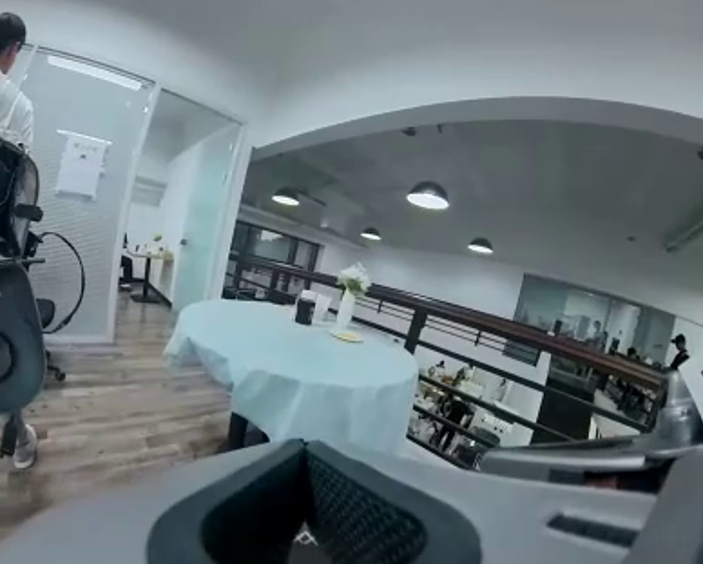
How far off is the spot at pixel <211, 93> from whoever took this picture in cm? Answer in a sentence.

It's 211.0 cm away.

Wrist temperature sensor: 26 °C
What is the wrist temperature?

The wrist temperature is 26 °C.

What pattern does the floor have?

Wood-grain planks

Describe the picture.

A tilted indoor view shows a round, cloth-covered table with a vase of flowers beside a railing, with hanging lamps, a frosted glass partition and people in the background.

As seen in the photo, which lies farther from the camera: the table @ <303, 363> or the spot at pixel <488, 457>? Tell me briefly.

The table @ <303, 363>, I'd say.

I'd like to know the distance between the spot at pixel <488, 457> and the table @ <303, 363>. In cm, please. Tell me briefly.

Around 64.8 cm, point to point.

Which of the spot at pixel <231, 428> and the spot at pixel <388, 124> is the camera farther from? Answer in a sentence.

The spot at pixel <388, 124> is more distant.

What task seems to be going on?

No clear task is visible, but the gripper is facing a table with a few items on it.

